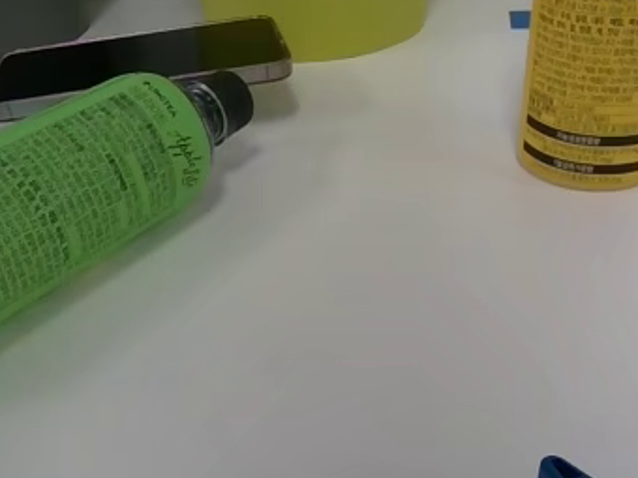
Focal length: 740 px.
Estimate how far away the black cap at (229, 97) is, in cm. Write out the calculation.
Physical span: about 2.8 cm
Endpoints: (220, 72), (241, 128)
Apparent span = sqrt((241 - 220)^2 + (128 - 72)^2) = 60 px
Depth = focal length * physical span / apparent span = 740 * 2.8 / 60 = 34.5 cm
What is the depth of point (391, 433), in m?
0.224
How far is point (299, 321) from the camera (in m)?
0.270
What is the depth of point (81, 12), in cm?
57.5
